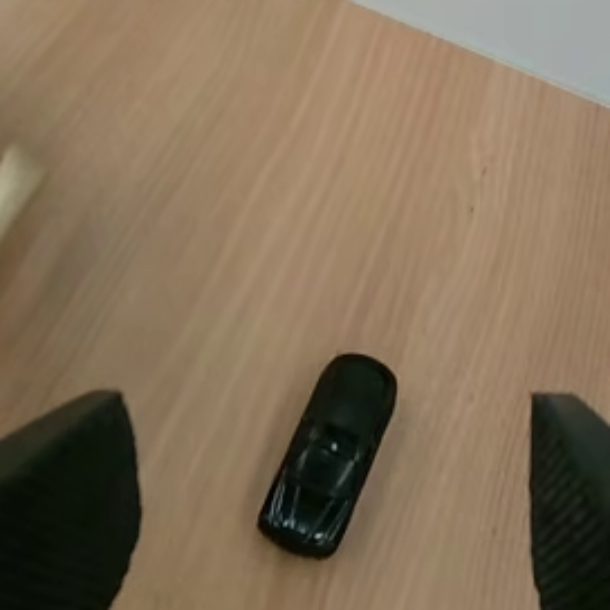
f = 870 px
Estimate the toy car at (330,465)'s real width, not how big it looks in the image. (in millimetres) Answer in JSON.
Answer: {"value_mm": 27}
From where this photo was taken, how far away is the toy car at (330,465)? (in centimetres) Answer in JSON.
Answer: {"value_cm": 27.8}
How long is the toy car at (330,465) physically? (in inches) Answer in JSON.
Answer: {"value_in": 2.7}
